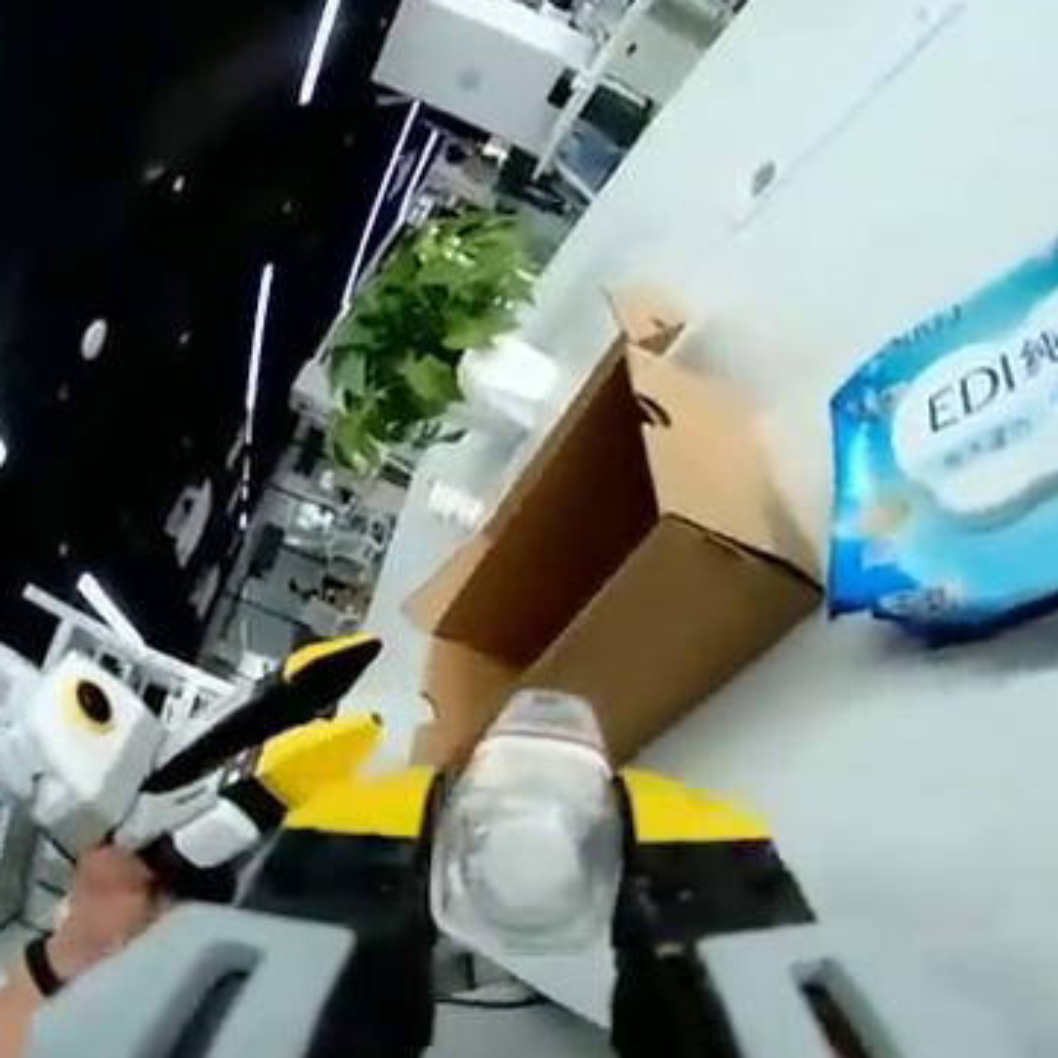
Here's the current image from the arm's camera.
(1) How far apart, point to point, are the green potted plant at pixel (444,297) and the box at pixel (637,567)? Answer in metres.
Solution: Approximately 0.579 m.
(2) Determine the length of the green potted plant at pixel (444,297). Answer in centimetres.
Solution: Probably 39.5 cm.
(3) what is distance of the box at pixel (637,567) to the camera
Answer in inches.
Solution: Maybe 9.1 in.
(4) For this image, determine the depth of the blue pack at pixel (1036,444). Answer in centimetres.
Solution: It's about 13.1 cm away.
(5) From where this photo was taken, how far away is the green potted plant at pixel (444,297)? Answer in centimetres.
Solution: About 72.8 cm from the camera.
